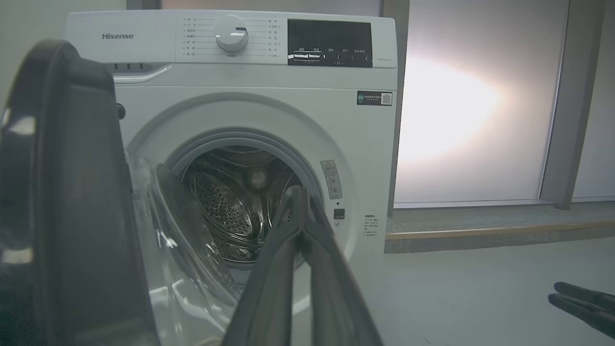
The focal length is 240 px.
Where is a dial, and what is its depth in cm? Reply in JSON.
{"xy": [229, 29], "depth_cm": 38.8}
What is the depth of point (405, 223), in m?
1.240
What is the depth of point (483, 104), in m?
1.250
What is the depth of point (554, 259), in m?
1.094
